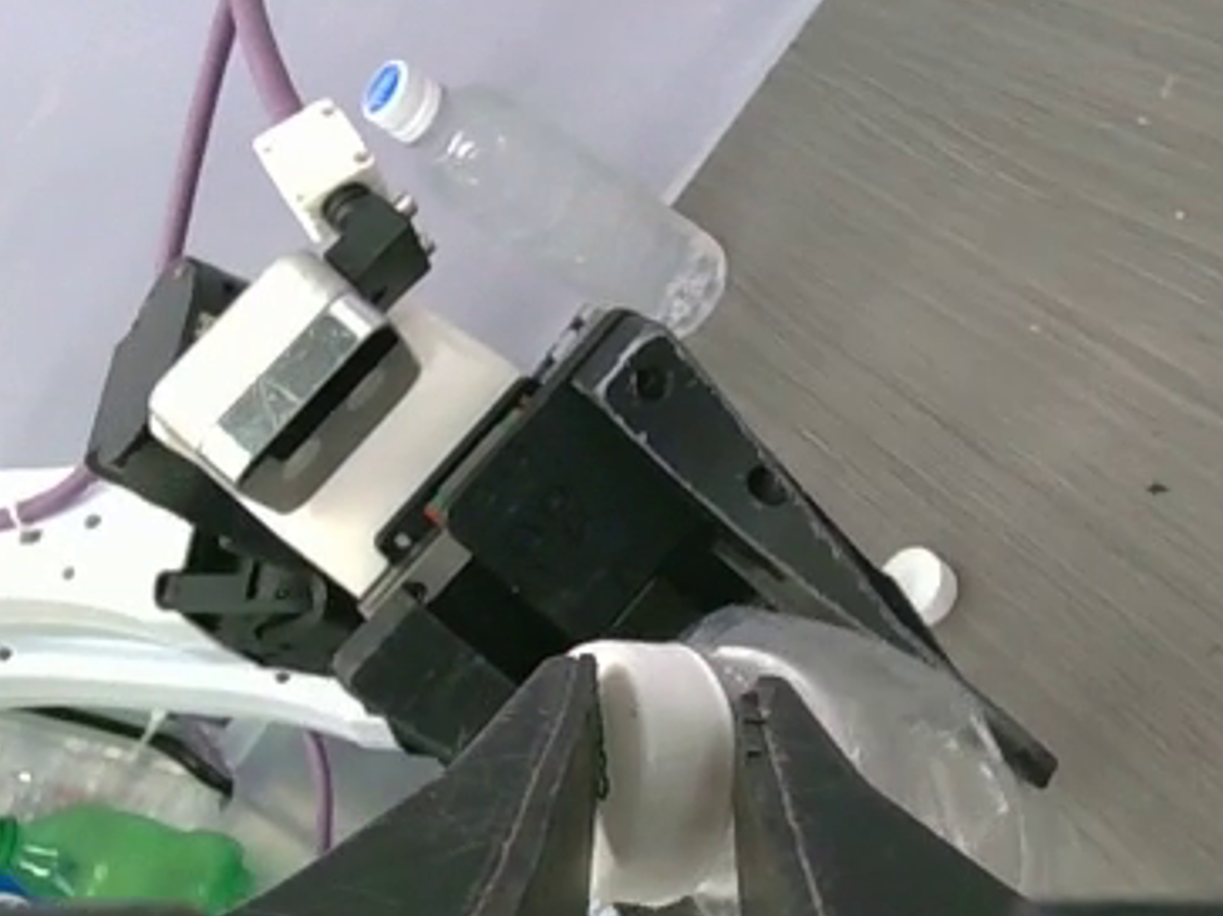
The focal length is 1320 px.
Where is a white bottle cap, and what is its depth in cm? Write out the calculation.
Position in the image: (678, 789)
Edges: (653, 645), (667, 900)
Size in pixels = √((667 - 653)² + (900 - 645)²) = 255 px
True size ≈ 2.9 cm
Depth = focal length · true size / size in pixels = 1320 · 2.9 / 255 = 15.0 cm
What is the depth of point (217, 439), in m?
0.232
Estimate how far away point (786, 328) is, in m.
0.664
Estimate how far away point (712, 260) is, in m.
0.700
